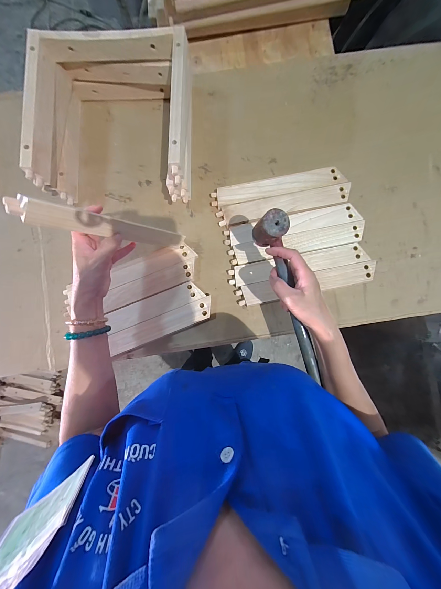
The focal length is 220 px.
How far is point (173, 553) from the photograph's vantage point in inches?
4.69

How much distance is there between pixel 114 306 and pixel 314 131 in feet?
2.061

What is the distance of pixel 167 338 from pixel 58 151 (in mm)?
463

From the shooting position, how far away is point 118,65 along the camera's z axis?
0.455 meters

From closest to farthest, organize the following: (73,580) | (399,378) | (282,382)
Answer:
(73,580) → (282,382) → (399,378)

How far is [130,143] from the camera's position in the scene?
526 mm

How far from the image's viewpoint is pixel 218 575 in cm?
12.6

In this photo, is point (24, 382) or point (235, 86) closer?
point (235, 86)

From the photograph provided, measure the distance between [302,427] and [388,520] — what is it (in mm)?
73

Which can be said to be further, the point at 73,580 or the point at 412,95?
the point at 412,95

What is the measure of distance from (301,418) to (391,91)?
762mm

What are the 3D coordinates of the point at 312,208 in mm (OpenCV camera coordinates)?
(200, -188, 473)

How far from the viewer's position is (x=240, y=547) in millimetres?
134

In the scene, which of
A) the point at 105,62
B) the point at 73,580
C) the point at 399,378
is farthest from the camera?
the point at 399,378

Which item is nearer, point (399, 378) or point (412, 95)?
point (412, 95)

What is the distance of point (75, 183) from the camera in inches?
19.83

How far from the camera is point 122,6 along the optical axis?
1238 millimetres

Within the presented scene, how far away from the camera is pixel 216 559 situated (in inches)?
5.15

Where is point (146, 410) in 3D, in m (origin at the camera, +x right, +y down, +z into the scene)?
(-0.074, 0.114, 0.215)

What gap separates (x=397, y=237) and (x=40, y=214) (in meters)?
0.650

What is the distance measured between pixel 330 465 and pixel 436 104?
0.790 m

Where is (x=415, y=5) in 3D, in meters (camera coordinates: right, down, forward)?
(0.732, -1.085, 0.817)

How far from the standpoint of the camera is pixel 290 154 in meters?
0.520
